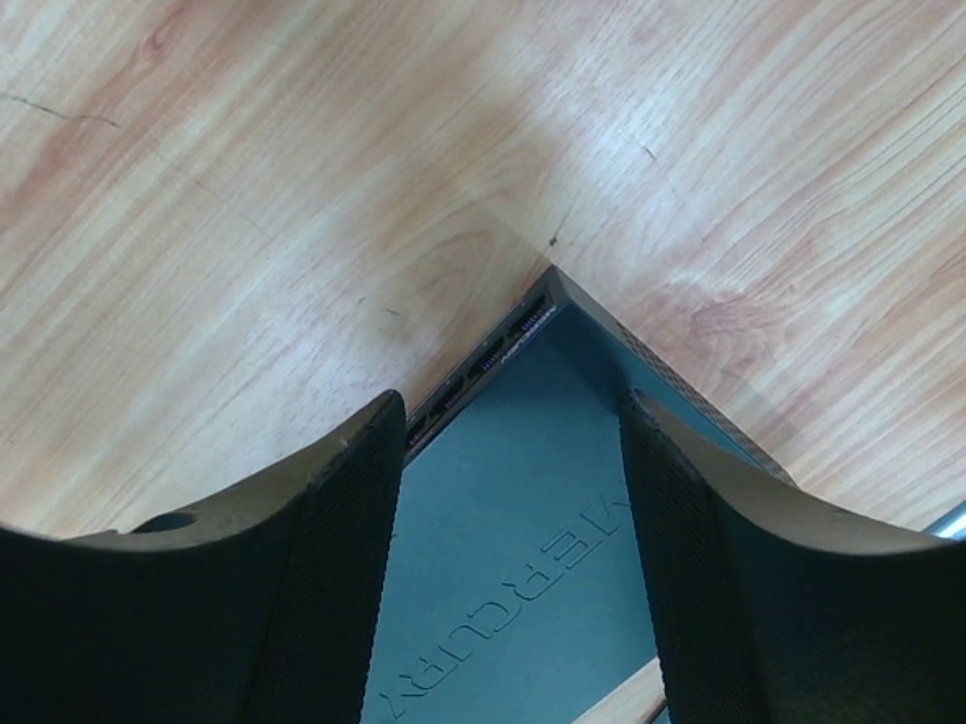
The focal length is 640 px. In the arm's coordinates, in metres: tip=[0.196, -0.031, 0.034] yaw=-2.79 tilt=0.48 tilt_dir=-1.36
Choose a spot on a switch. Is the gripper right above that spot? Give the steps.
Switch: pixel (524, 579)
Where the gripper would land: (512, 414)
Gap right in the image ~ 0.004 m
Gap up in the image ~ -0.050 m
Image right, in the arm's axes = (cos(yaw), sin(yaw)) = (cos(-2.79), sin(-2.79)) = (-0.939, -0.344)
Image up, in the arm's axes = (-sin(yaw), cos(yaw)) = (0.344, -0.939)
Move = gap right * image right + gap up * image up = 0.004 * (-0.939, -0.344) + (-0.050) * (0.344, -0.939) = (-0.021, 0.046) m
Target = tip + move = (0.196, -0.031) + (-0.021, 0.046) = (0.175, 0.015) m
Length of the move = sqrt((-0.021)**2 + 0.046**2) = 0.051 m
Lined up (within 0.02 m)? 0.051 >= 0.02, so no
